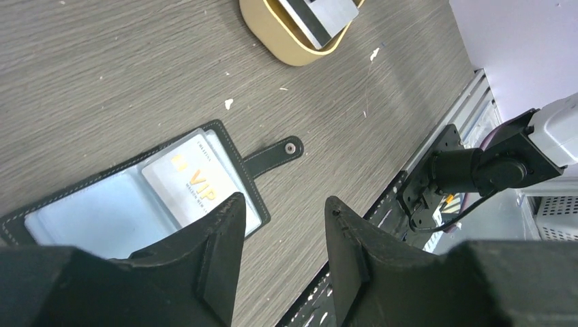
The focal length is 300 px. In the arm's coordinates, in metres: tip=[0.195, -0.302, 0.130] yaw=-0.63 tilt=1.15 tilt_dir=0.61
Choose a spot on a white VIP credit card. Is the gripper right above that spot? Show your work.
White VIP credit card: at (187, 177)
Where the gripper would land: (203, 206)
Offset right in the image ≈ -0.017 m
Offset up in the image ≈ 0.022 m
Image right, in the arm's axes = (cos(yaw), sin(yaw)) = (cos(-0.63), sin(-0.63)) = (0.808, -0.589)
Image up, in the arm's axes = (-sin(yaw), cos(yaw)) = (0.589, 0.808)
Move = offset right × image right + offset up × image up = -0.017 × (0.808, -0.589) + 0.022 × (0.589, 0.808) = (-0.001, 0.028) m
Target = tip + move = (0.195, -0.302) + (-0.001, 0.028) = (0.194, -0.274) m
Distance to move = √((-0.001)² + 0.028²) = 0.028 m
Lined up (within 0.02 m)? 0.028 ≥ 0.02, so no
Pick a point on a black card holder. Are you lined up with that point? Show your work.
Black card holder: at (281, 152)
Where the gripper would land: (203, 206)
Offset right in the image ≈ 0.062 m
Offset up in the image ≈ 0.049 m
Image right, in the arm's axes = (cos(yaw), sin(yaw)) = (cos(-0.63), sin(-0.63)) = (0.808, -0.589)
Image up, in the arm's axes = (-sin(yaw), cos(yaw)) = (0.589, 0.808)
Move = offset right × image right + offset up × image up = 0.062 × (0.808, -0.589) + 0.049 × (0.589, 0.808) = (0.079, 0.003) m
Target = tip + move = (0.195, -0.302) + (0.079, 0.003) = (0.274, -0.299) m
Distance to move = √(0.079² + 0.003²) = 0.079 m
Lined up (within 0.02 m)? 0.079 ≥ 0.02, so no
